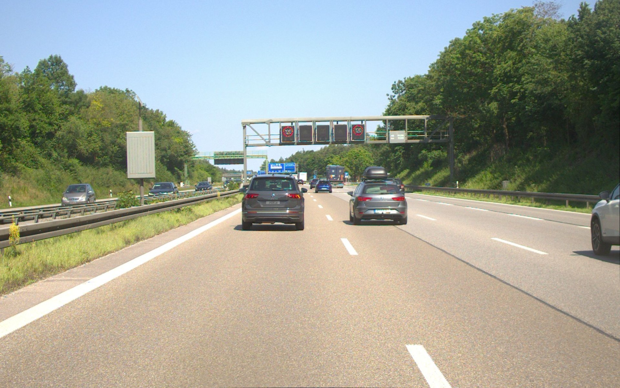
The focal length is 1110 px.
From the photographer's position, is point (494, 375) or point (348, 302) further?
point (348, 302)

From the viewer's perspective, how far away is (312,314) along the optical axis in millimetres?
12393

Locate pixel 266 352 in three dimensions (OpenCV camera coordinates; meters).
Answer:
(-0.36, 1.41, 9.71)

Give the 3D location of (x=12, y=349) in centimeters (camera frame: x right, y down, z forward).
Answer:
(-263, 140, 984)

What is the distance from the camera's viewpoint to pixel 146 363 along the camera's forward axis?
9091 millimetres

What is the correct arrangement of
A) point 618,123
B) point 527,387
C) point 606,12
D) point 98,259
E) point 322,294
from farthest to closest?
point 606,12 → point 618,123 → point 98,259 → point 322,294 → point 527,387

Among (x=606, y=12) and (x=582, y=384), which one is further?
(x=606, y=12)

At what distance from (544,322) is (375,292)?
3.48 meters

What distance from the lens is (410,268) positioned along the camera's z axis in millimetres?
18889

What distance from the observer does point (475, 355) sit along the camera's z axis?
31.6 feet

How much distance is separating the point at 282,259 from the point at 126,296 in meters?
6.93

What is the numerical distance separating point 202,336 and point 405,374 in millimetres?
2647

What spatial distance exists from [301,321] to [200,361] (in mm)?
2801

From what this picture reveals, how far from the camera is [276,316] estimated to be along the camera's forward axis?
1220cm

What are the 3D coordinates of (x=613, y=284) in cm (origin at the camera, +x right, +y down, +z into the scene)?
(437, 135, 1586)

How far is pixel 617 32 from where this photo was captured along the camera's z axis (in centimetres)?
7176

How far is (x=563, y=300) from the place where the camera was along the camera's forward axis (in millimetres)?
13778

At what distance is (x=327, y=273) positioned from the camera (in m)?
17.7

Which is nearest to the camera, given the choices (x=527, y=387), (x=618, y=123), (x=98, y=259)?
(x=527, y=387)

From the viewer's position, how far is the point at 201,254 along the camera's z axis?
21.9 meters

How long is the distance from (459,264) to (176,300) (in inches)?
281

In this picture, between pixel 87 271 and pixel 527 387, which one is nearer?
pixel 527 387

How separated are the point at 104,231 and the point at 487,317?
1395 centimetres
